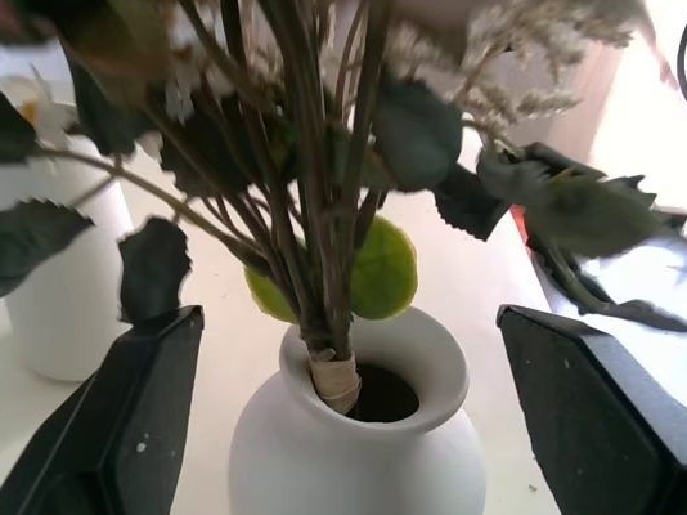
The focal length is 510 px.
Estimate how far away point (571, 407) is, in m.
0.076
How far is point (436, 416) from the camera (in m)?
0.123
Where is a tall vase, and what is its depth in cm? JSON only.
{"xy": [342, 504], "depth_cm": 12.7}
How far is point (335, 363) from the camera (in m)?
0.130
